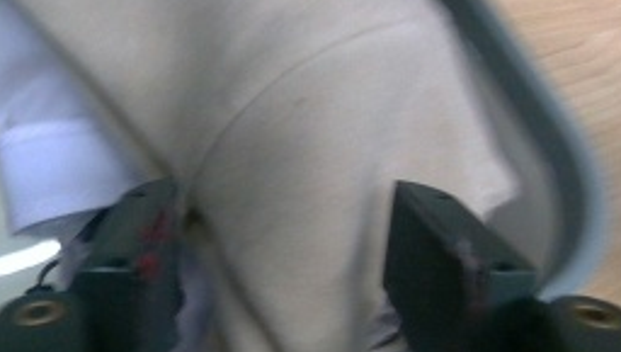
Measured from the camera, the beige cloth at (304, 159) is 0.109 metres away.
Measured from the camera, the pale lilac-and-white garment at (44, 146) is 0.127 metres away.
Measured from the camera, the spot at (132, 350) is 0.070 metres away.
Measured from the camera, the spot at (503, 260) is 0.077 metres away.
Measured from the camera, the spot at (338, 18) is 0.106 metres away.
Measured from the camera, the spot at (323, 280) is 0.112 metres away.
